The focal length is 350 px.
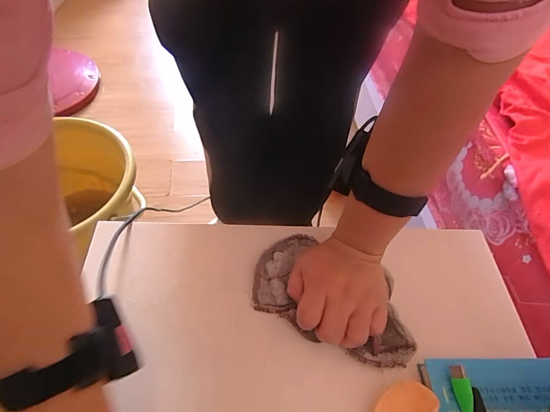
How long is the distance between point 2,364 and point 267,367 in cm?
23.6

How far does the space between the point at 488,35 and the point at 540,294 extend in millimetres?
436

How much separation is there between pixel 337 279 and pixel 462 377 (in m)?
0.139

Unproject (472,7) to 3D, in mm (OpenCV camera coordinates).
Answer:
(116, -117, 223)

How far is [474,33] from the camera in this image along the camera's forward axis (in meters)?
0.227

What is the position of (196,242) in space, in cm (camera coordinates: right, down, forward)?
(-10.3, 4.9, 45.4)

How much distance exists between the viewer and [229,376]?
1.158ft

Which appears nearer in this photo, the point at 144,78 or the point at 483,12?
the point at 483,12

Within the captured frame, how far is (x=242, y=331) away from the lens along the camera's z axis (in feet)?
1.276

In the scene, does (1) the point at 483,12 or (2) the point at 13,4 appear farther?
(1) the point at 483,12

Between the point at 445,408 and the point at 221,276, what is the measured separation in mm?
265

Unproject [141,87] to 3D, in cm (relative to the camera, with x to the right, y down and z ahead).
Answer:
(-47.0, -40.7, 124.0)

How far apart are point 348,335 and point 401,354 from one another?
0.062 meters

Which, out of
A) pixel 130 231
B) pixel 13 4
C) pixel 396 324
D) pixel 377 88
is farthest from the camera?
pixel 377 88

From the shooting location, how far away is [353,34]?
25.15 inches

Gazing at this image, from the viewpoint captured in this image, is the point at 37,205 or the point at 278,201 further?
the point at 278,201

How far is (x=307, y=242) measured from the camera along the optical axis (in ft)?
1.420

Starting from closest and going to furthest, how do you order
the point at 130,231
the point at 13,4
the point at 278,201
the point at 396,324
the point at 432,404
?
the point at 13,4, the point at 432,404, the point at 396,324, the point at 130,231, the point at 278,201

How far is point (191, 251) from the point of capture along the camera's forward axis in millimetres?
443

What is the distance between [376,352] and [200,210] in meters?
0.703

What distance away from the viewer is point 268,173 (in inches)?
31.99

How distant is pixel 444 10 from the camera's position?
23.6cm

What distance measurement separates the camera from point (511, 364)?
351 mm
